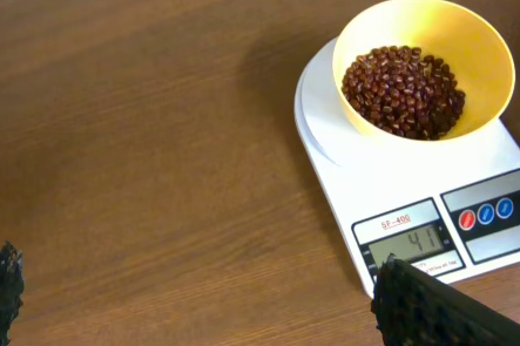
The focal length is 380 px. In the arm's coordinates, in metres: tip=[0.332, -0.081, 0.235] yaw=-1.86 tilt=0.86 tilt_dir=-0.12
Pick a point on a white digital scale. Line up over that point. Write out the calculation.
White digital scale: at (456, 210)
Going straight down, the gripper lands at: (258, 290)
Error right in the picture ≈ 0.156 m
Error up in the picture ≈ 0.058 m
Picture right, in the arm's axes = (cos(yaw), sin(yaw)) = (cos(-1.86), sin(-1.86)) = (-0.285, -0.958)
Picture up, in the arm's axes = (-sin(yaw), cos(yaw)) = (0.958, -0.285)
Move = error right × picture right + error up × picture up = 0.156 × (-0.285, -0.958) + 0.058 × (0.958, -0.285) = (0.011, -0.166) m
New position = tip + move = (0.332, -0.081) + (0.011, -0.166) = (0.343, -0.247) m
Length of the move = √(0.011² + (-0.166)²) = 0.166 m
Lined up already (within 0.02 m)? 0.166 ≥ 0.02, so no
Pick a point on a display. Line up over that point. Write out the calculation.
Display: at (413, 244)
Going straight down, the gripper lands at: (258, 290)
Error right in the picture ≈ 0.122 m
Error up in the picture ≈ 0.033 m
Picture right, in the arm's axes = (cos(yaw), sin(yaw)) = (cos(-1.86), sin(-1.86)) = (-0.285, -0.958)
Picture up, in the arm's axes = (-sin(yaw), cos(yaw)) = (0.958, -0.285)
Move = error right × picture right + error up × picture up = 0.122 × (-0.285, -0.958) + 0.033 × (0.958, -0.285) = (-0.003, -0.126) m
New position = tip + move = (0.332, -0.081) + (-0.003, -0.126) = (0.329, -0.207) m
Length of the move = √((-0.003)² + (-0.126)²) = 0.126 m
Lined up already (within 0.02 m)? 0.126 ≥ 0.02, so no
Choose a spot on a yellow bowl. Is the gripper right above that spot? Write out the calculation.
Yellow bowl: at (430, 24)
Going straight down, the gripper lands at: (258, 290)
Error right in the picture ≈ 0.149 m
Error up in the picture ≈ 0.197 m
Picture right, in the arm's axes = (cos(yaw), sin(yaw)) = (cos(-1.86), sin(-1.86)) = (-0.285, -0.958)
Picture up, in the arm's axes = (-sin(yaw), cos(yaw)) = (0.958, -0.285)
Move = error right × picture right + error up × picture up = 0.149 × (-0.285, -0.958) + 0.197 × (0.958, -0.285) = (0.146, -0.199) m
New position = tip + move = (0.332, -0.081) + (0.146, -0.199) = (0.478, -0.280) m
Length of the move = √(0.146² + (-0.199)²) = 0.247 m
Lined up (within 0.02 m)? 0.247 ≥ 0.02, so no
